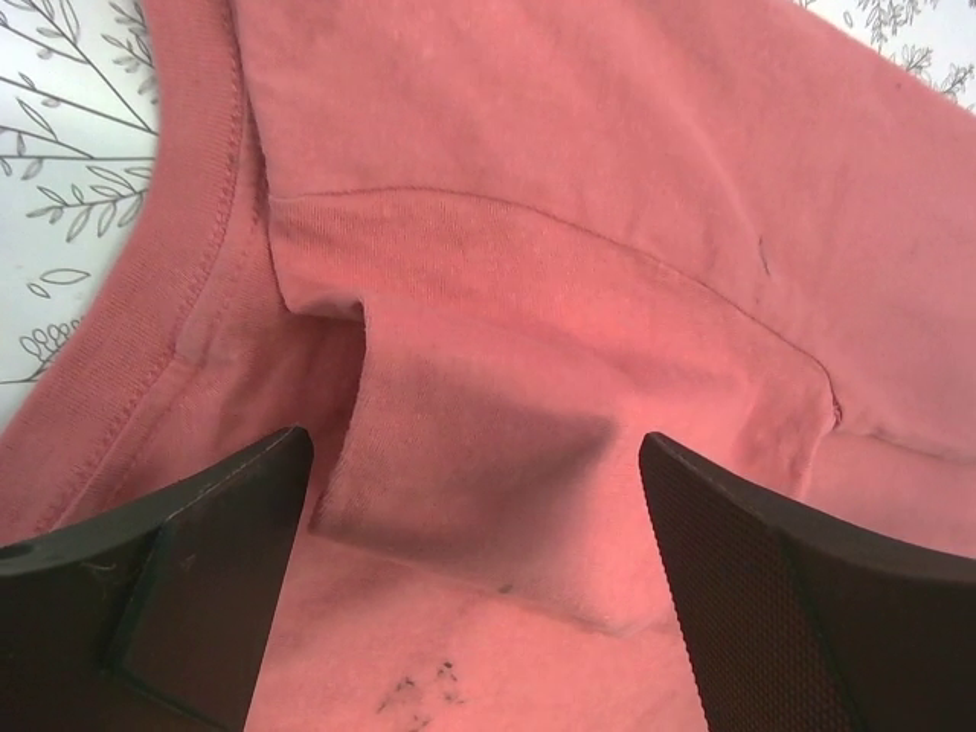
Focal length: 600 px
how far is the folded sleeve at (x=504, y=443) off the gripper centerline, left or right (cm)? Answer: 0.9 to the right
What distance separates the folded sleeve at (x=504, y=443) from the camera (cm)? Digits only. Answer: 15.6
